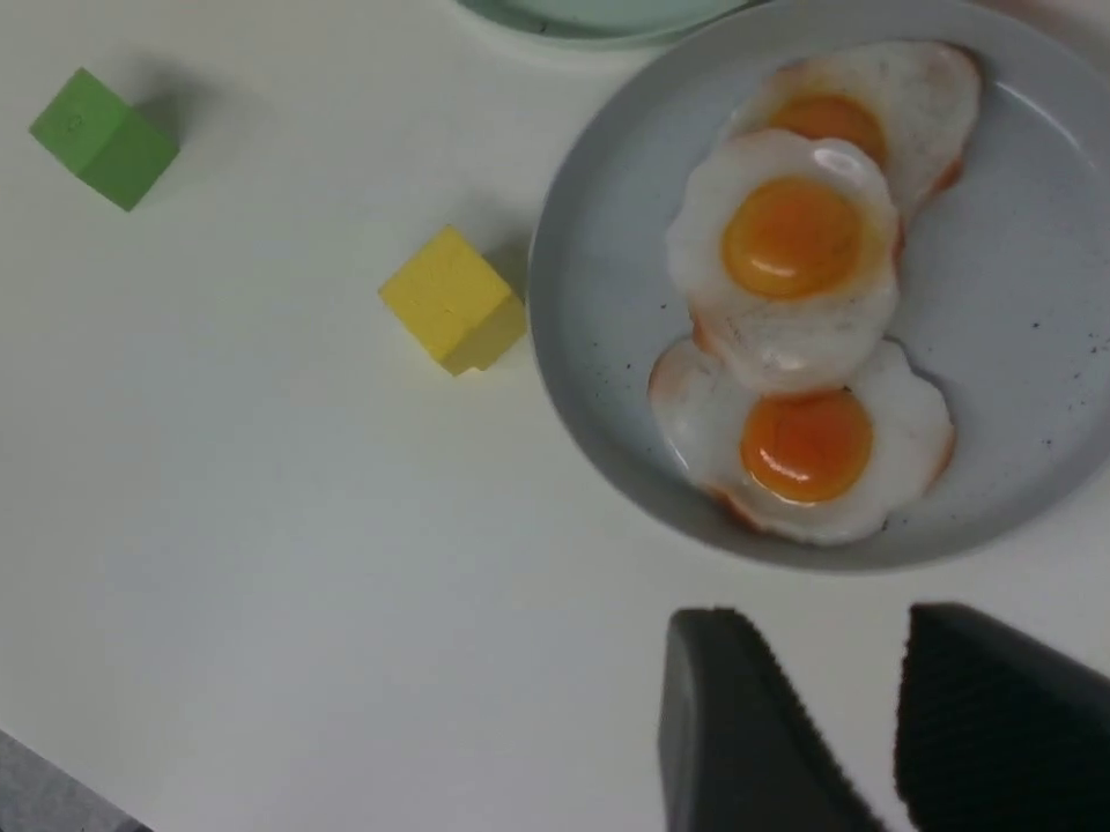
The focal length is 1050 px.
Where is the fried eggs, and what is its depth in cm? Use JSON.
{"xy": [789, 289], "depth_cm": 32.2}
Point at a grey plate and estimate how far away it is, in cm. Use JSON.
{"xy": [1019, 289], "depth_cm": 31.7}
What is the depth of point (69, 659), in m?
0.404
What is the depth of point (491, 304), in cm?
33.9
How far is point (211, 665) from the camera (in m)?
0.384
